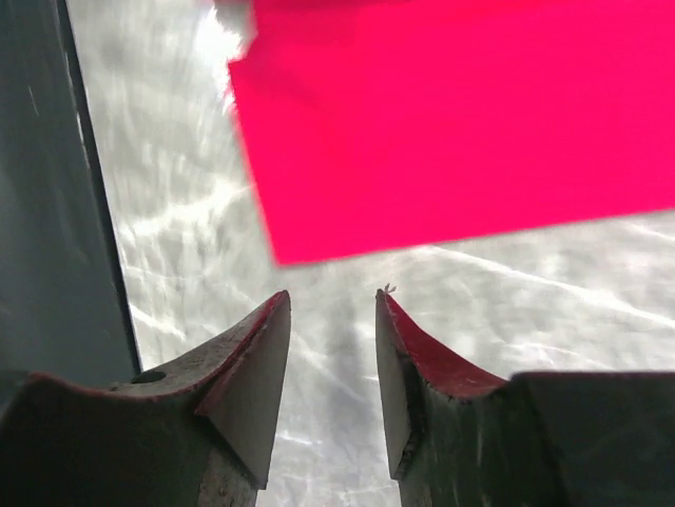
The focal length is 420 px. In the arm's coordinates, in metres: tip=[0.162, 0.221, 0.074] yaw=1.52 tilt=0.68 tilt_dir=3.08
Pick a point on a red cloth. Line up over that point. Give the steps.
Red cloth: pixel (404, 124)
Spot straight below the gripper: (335, 264)
Gap right in the image ≈ 0.033 m
Gap up in the image ≈ 0.069 m
Image right, in the arm's axes = (cos(yaw), sin(yaw)) = (cos(1.52), sin(1.52)) = (0.051, 0.999)
Image up, in the arm's axes = (-sin(yaw), cos(yaw)) = (-0.999, 0.051)
Move = gap right * image right + gap up * image up = 0.033 * (0.051, 0.999) + 0.069 * (-0.999, 0.051) = (-0.067, 0.036) m
Target = tip + move = (0.162, 0.221) + (-0.067, 0.036) = (0.095, 0.257) m
Length of the move = sqrt((-0.067)^2 + 0.036^2) = 0.076 m
Lined up already (within 0.02 m)? 0.076 >= 0.02, so no
